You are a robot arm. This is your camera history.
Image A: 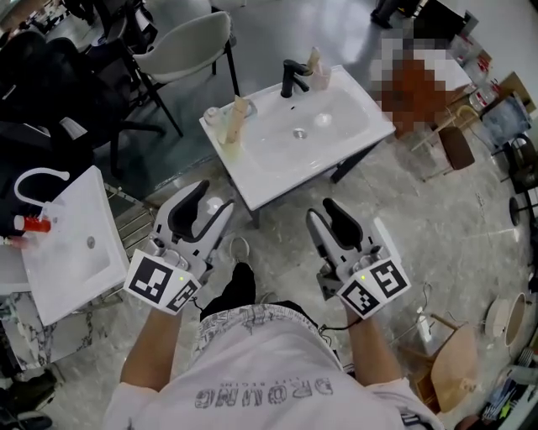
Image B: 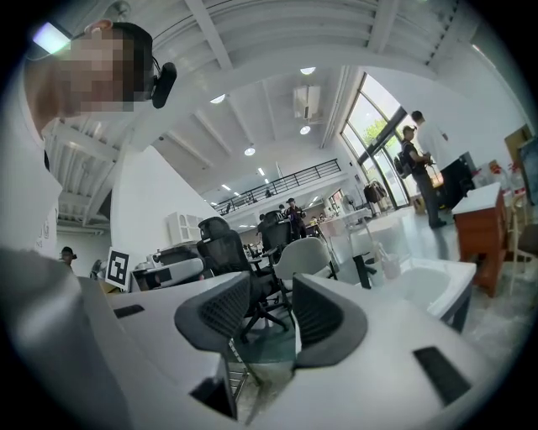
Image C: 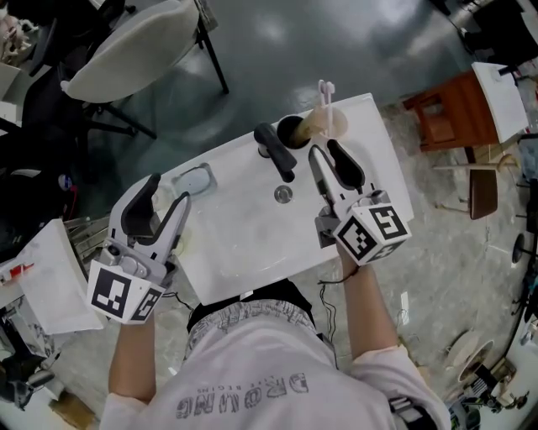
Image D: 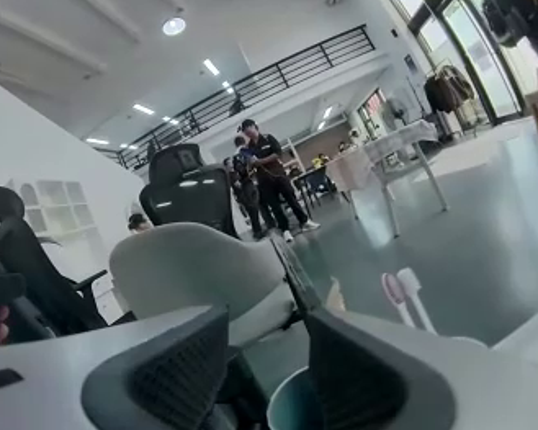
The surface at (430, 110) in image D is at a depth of 4.4 m.
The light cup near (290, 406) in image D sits 0.2 m from the camera.
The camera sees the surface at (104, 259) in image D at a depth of 2.6 m.
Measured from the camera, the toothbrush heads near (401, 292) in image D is 0.2 m away.
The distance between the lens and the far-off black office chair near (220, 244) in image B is 0.9 m.
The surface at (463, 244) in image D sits 1.2 m from the camera.
